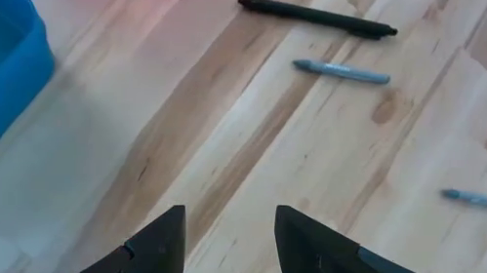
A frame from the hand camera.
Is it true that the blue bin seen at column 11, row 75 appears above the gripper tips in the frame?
Yes.
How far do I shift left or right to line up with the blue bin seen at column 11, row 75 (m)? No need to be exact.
It comes to 0.12 m left.
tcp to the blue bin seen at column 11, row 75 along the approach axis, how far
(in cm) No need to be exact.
9 cm.
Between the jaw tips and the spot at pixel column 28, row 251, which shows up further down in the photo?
In the photo, the spot at pixel column 28, row 251 appears further down.
